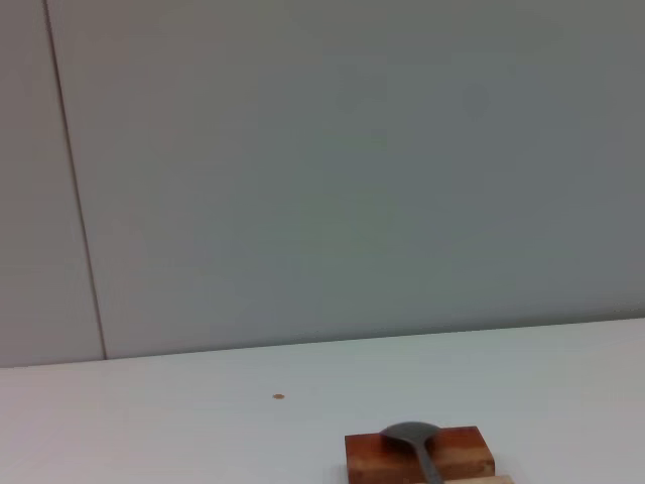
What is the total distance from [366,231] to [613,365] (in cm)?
18.0

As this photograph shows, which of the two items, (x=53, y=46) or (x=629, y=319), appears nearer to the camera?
(x=53, y=46)

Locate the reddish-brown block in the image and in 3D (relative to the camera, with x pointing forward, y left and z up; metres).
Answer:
[391,463], at (0.252, -0.031, -0.089)

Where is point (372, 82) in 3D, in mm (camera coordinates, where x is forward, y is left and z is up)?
(416, -38, 110)

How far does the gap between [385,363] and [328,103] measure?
180 millimetres

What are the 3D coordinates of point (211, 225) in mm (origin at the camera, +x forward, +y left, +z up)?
(440, 75, 14)

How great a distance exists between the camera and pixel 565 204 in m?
0.446

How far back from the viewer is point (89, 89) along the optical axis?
1.339ft

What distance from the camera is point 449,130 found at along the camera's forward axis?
42.8 cm

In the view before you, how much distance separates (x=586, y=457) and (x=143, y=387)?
0.268 meters

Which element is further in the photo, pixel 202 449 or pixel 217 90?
pixel 217 90

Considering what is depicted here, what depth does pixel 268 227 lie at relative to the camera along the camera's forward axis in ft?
1.452

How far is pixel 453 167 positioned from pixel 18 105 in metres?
0.295

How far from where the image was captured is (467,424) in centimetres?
32.3

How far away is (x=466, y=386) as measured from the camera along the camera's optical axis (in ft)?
1.205

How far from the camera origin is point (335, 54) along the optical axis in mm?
410

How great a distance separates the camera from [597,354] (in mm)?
399

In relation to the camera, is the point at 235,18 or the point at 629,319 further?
the point at 629,319
